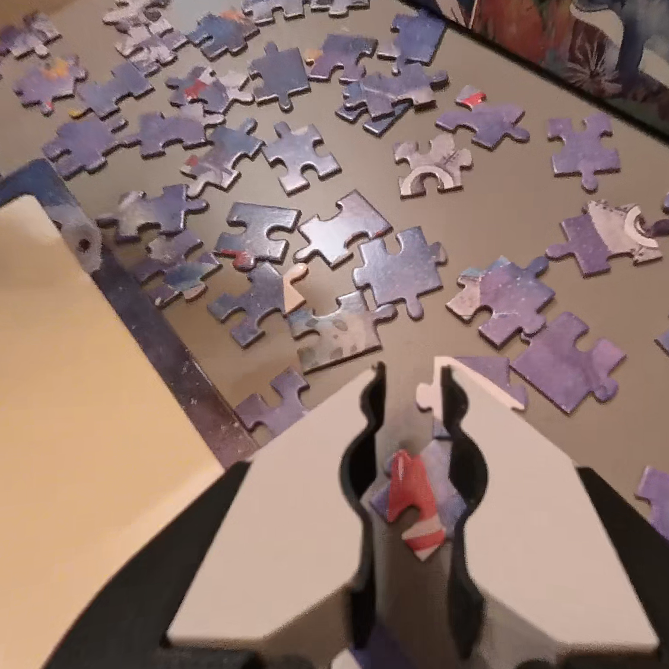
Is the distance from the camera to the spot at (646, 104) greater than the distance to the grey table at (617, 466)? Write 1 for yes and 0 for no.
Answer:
1
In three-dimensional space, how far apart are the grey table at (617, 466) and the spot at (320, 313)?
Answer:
0.122 metres
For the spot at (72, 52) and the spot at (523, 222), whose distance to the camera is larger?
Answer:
the spot at (72, 52)
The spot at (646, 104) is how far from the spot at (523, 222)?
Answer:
0.073 metres
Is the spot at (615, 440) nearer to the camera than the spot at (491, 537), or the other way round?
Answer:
the spot at (491, 537)
